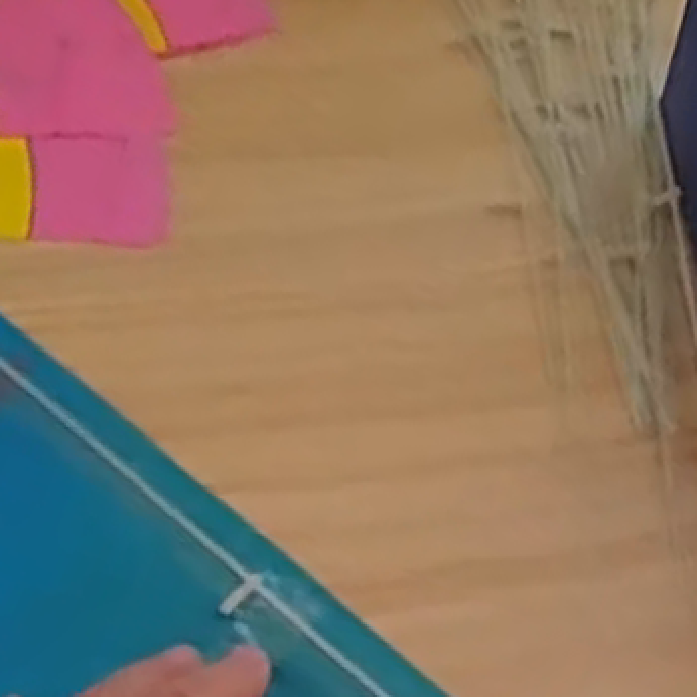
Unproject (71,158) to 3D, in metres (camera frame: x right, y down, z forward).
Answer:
(-0.110, -0.076, 0.575)

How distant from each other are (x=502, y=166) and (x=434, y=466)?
13.0 cm

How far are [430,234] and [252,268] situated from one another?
0.226ft

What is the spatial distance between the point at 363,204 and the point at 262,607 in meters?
0.170

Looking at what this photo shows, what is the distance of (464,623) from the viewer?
1.538 feet

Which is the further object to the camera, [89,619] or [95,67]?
[95,67]

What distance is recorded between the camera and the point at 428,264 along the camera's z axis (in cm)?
54.1

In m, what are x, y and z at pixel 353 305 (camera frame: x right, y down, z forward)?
(0.002, -0.016, 0.534)

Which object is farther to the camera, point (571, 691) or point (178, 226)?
point (178, 226)

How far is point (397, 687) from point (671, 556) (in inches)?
4.02

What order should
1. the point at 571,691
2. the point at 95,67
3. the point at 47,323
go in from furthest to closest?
the point at 95,67, the point at 47,323, the point at 571,691

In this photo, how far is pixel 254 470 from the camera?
499mm

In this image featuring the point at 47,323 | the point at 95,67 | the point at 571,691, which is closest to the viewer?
the point at 571,691

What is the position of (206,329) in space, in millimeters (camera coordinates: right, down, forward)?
(-52, -7, 532)

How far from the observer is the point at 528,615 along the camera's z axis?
470mm

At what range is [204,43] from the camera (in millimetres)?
600

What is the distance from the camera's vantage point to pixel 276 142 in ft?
1.881

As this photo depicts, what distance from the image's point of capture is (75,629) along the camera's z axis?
467 millimetres

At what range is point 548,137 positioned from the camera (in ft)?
1.842

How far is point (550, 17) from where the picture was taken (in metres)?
0.597

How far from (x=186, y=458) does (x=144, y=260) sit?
0.301ft

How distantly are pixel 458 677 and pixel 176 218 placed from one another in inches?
8.42

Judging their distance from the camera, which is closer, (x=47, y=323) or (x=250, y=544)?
(x=250, y=544)
